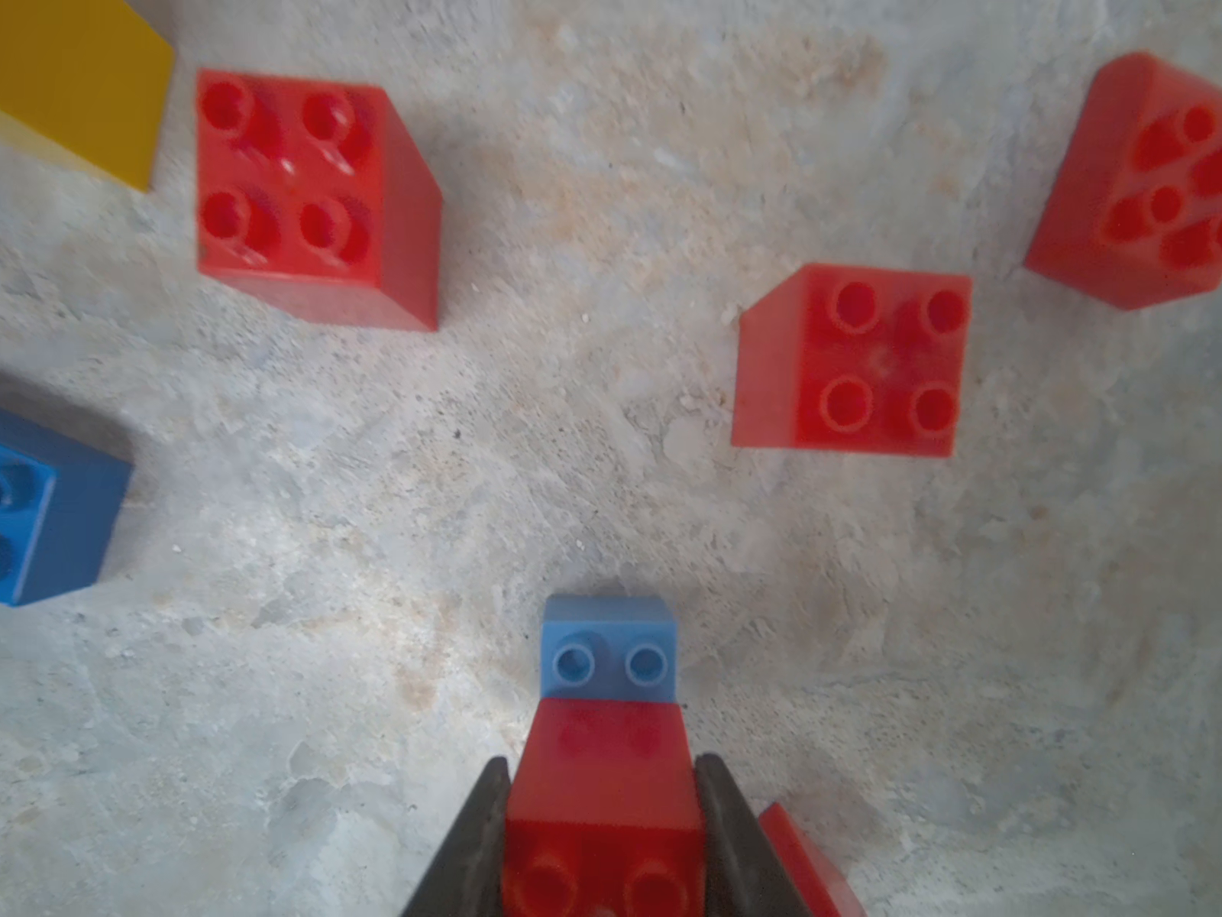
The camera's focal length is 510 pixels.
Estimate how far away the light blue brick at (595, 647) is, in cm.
11.3
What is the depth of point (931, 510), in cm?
13.5
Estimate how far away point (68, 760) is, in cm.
13.3
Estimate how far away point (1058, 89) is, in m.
0.13
